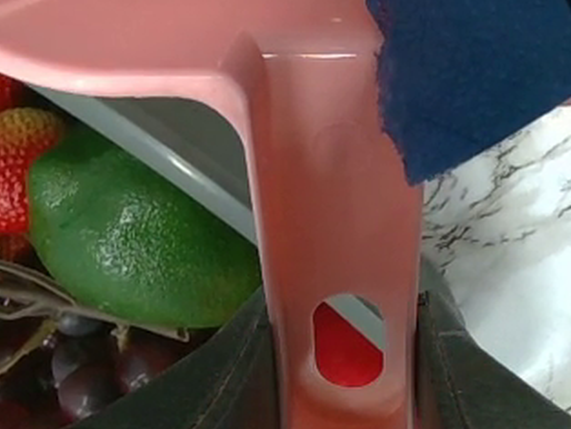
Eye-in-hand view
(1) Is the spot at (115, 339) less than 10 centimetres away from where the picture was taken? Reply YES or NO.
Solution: NO.
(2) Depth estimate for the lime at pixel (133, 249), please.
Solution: About 19.1 centimetres.
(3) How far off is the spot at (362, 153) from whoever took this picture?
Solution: About 10.8 centimetres.
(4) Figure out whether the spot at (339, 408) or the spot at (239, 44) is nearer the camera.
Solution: The spot at (239, 44).
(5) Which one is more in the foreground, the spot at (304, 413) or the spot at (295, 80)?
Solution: The spot at (295, 80).
